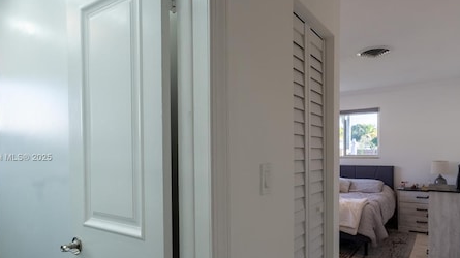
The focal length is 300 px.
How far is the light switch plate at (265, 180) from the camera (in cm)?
116.4
